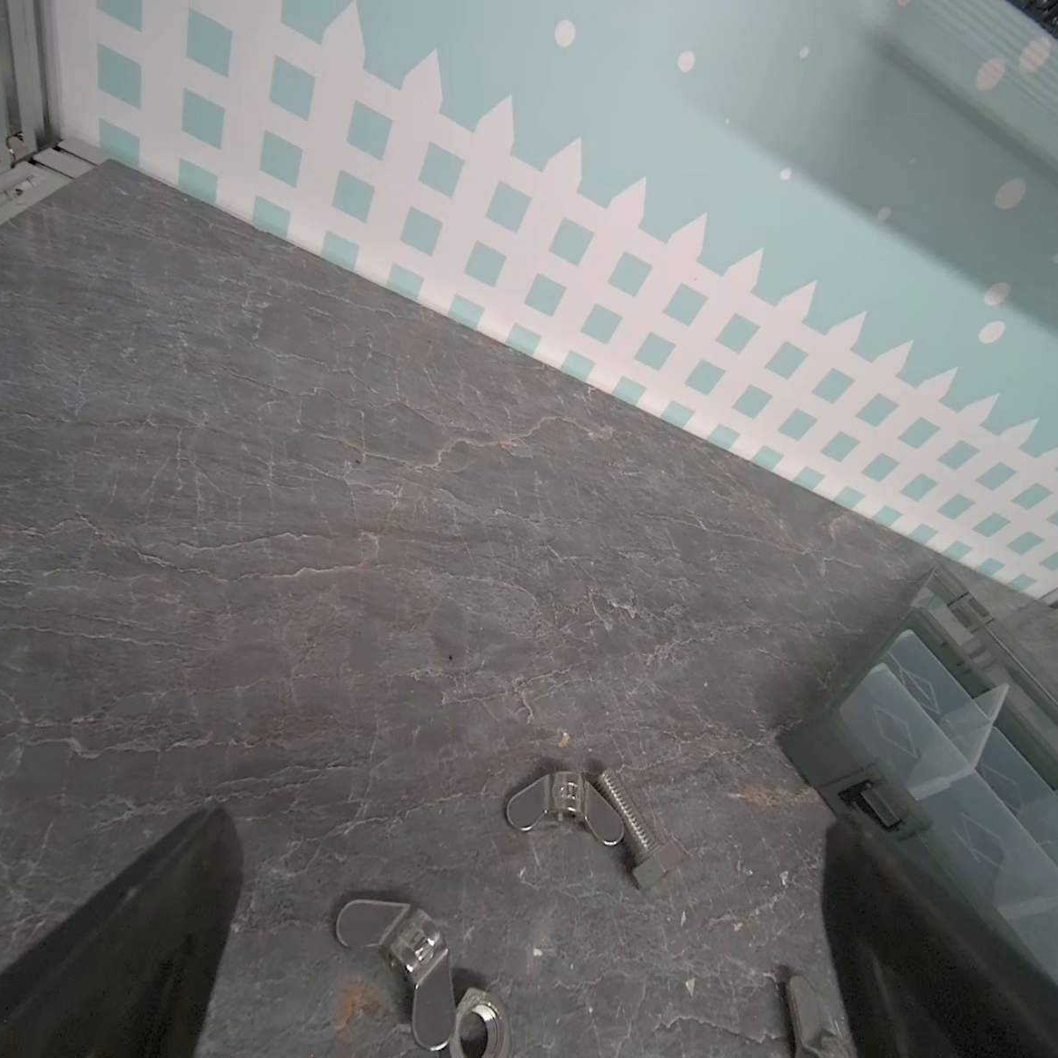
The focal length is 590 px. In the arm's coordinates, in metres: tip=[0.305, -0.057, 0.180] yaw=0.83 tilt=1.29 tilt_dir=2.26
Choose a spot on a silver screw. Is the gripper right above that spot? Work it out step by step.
Silver screw: pixel (656, 853)
Going straight down, the gripper lands at: (301, 1018)
Offset right in the image ≈ 0.151 m
Offset up in the image ≈ 0.064 m
Image right, in the arm's axes = (cos(yaw), sin(yaw)) = (cos(0.83), sin(0.83)) = (0.675, 0.738)
Image up, in the arm's axes = (-sin(yaw), cos(yaw)) = (-0.738, 0.675)
Move = offset right * image right + offset up * image up = 0.151 * (0.675, 0.738) + 0.064 * (-0.738, 0.675) = (0.055, 0.155) m
Goal = tip + move = (0.305, -0.057) + (0.055, 0.155) = (0.360, 0.098) m
Length of the move = sqrt(0.055^2 + 0.155^2) = 0.164 m
Lined up (within 0.02 m)? 0.164 >= 0.02, so no
